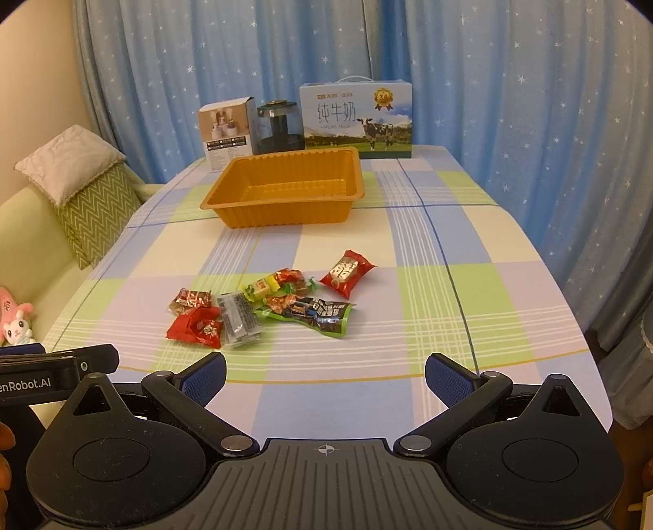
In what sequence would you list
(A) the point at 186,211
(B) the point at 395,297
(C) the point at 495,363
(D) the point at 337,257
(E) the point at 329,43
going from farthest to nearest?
(E) the point at 329,43
(A) the point at 186,211
(D) the point at 337,257
(B) the point at 395,297
(C) the point at 495,363

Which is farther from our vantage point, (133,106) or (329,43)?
(133,106)

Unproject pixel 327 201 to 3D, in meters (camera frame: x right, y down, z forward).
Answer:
(0.004, -0.122, 0.454)

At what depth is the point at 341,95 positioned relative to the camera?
64.0cm

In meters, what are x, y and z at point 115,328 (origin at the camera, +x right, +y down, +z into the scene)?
(-0.307, 0.068, 0.367)

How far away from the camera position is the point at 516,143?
74.3 cm

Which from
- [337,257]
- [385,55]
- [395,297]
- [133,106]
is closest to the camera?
[395,297]

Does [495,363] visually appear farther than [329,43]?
No

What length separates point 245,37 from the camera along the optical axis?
789 mm

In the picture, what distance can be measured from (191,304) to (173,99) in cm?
121.4

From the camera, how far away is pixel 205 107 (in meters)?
0.675

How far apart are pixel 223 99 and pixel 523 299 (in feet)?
3.864

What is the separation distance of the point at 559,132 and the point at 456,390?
1.048 meters

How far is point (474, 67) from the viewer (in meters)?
0.647

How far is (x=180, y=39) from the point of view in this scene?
82.1 centimetres

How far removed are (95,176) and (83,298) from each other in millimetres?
970

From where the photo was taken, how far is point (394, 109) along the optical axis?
654 millimetres

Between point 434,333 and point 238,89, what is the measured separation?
1089 mm

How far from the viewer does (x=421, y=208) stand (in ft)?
1.752

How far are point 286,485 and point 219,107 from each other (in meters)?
0.822

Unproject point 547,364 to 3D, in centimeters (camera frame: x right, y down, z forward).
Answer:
(25.0, 9.3, 26.9)

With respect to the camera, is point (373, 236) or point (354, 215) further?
point (354, 215)
